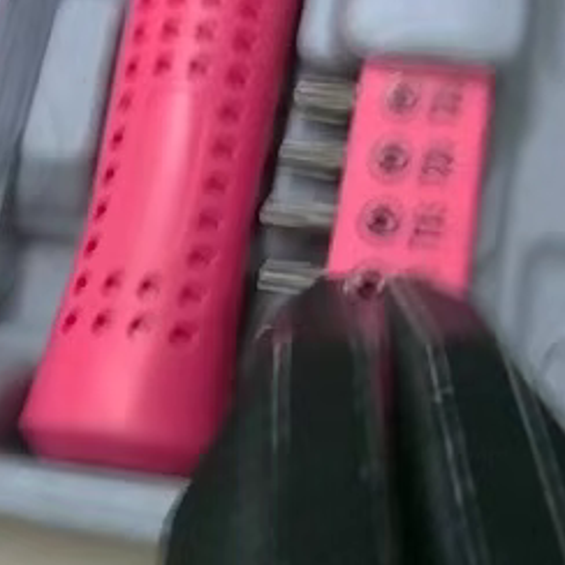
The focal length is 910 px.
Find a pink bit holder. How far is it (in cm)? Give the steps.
Position in the image: (406, 167)
Endpoints: (342, 163), (480, 181)
Size in pixels = √((480 − 342)² + (181 − 163)²) = 139 px
Actual size ≈ 1.6 cm
Depth = focal length × actual size / size in pixels = 910 × 1.6 / 139 = 10.5 cm
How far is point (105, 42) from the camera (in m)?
0.121
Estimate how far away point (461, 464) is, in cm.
6.3
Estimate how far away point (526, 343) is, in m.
0.114
